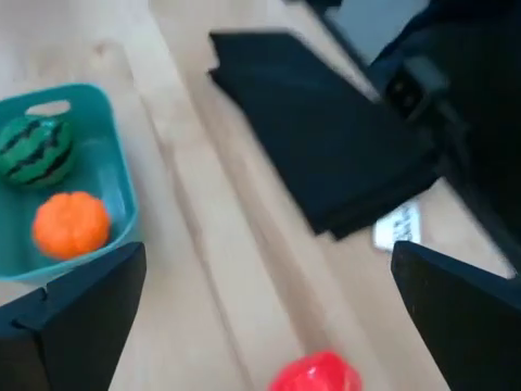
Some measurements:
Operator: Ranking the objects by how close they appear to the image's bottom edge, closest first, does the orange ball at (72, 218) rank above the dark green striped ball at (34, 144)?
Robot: Yes.
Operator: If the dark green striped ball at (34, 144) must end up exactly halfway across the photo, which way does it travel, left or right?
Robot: Right.
